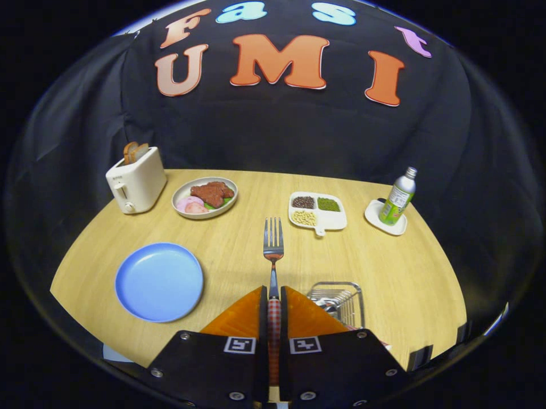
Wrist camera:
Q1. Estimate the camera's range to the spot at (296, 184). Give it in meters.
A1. It's roughly 0.659 m from the lens.

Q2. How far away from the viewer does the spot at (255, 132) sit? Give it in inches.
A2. Approximately 27.5 in.

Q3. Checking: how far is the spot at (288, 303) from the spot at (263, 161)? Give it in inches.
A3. Estimated: 28.8 in.

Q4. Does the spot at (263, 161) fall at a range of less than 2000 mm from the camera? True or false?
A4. True

